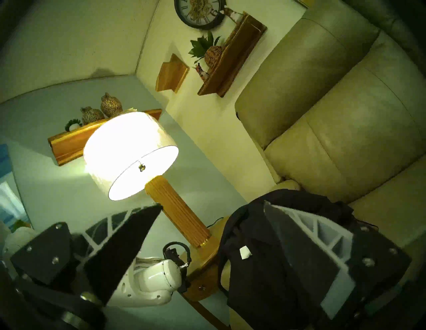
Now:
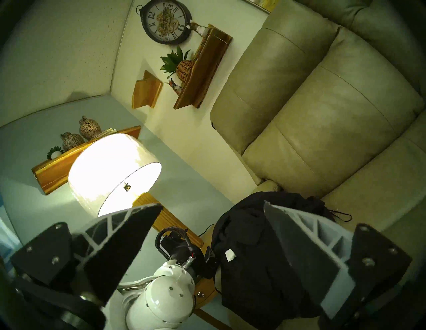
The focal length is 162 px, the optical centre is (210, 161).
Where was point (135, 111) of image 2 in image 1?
[157, 93]
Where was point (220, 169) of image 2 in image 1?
[236, 163]
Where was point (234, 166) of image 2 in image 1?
[251, 161]
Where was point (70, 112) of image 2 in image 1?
[93, 88]
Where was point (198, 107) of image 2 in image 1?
[222, 96]
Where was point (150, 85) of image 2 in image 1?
[177, 67]
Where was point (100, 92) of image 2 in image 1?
[125, 72]
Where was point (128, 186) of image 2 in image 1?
[143, 167]
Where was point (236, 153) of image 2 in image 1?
[258, 147]
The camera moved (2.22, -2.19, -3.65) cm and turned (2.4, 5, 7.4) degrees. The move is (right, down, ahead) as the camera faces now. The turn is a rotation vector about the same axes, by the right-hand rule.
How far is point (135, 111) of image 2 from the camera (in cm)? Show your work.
In image 1: (157, 93)
Lens distortion: small
With the camera's turn undone = (157, 93) rotated by (-2.4, -5, -7.4) degrees = (134, 107)
Parallax in y = 107 - 111 = -4 px, too small to triangulate
Depth by eye: about 180.8 cm
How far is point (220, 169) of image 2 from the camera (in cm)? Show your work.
In image 1: (236, 163)
Lens distortion: small
With the camera's turn undone = (236, 163) rotated by (-2.4, -5, -7.4) degrees = (222, 167)
Parallax in x = 222 - 220 = 2 px, too small to triangulate
Depth by eye: about 161.1 cm
